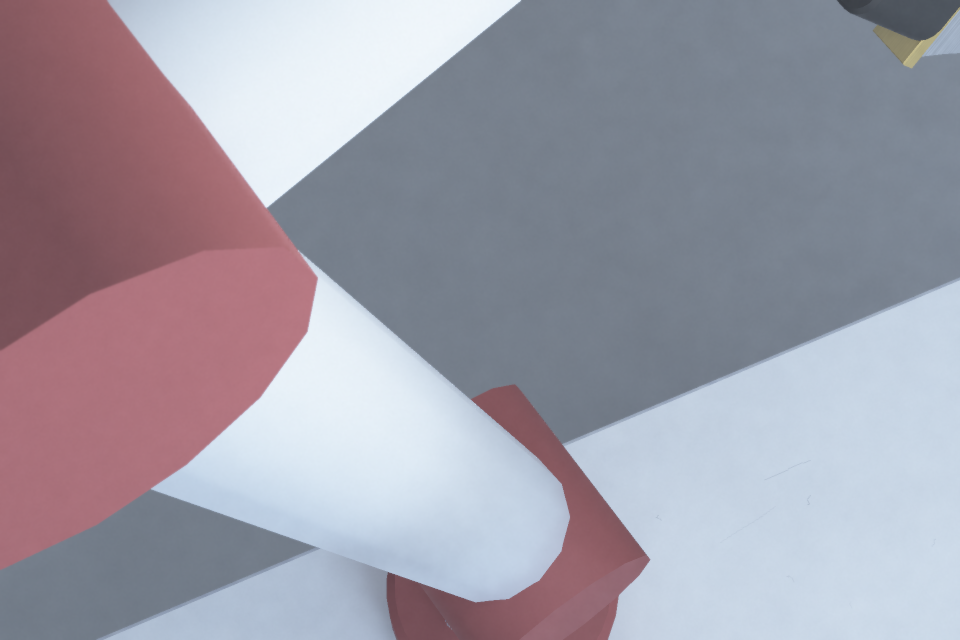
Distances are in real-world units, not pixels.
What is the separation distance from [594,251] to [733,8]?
318 mm

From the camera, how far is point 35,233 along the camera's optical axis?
247 millimetres

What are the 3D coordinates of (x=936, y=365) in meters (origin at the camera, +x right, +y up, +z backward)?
(0.232, -0.023, -0.921)

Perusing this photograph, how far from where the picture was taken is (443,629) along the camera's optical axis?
838 mm

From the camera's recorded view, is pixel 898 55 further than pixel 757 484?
No

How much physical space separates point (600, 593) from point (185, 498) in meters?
0.36

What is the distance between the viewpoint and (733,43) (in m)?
1.90

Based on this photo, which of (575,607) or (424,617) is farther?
(424,617)

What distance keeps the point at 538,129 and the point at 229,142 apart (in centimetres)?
156.8

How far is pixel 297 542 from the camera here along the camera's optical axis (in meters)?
1.71

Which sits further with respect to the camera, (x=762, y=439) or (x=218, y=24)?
(x=762, y=439)

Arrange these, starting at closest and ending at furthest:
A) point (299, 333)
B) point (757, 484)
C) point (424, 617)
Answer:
point (299, 333)
point (424, 617)
point (757, 484)

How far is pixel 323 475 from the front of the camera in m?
0.42

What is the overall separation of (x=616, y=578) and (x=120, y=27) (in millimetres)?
487

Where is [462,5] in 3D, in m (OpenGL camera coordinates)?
(-0.004, 0.067, -0.386)

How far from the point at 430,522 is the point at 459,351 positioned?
1253mm

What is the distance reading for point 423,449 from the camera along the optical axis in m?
0.48

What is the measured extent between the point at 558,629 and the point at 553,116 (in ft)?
3.85

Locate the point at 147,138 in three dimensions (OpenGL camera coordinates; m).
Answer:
(-0.049, 0.027, -0.265)

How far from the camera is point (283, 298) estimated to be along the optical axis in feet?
0.94

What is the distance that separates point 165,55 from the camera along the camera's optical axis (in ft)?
0.97

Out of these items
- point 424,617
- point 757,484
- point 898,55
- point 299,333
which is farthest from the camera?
point 757,484

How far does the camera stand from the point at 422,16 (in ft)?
1.21
